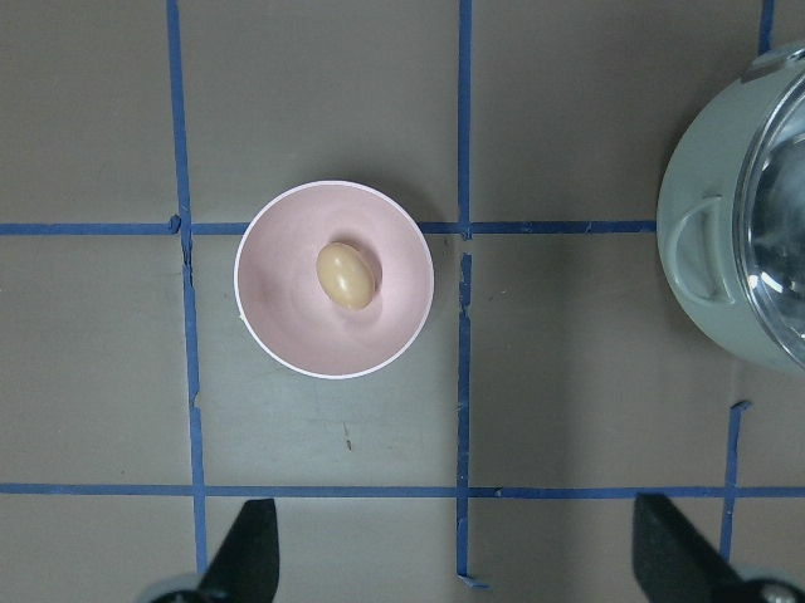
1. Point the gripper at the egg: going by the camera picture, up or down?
Up.
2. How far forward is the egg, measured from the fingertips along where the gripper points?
Still 12.0 in.
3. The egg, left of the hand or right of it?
Left, judging by the image.
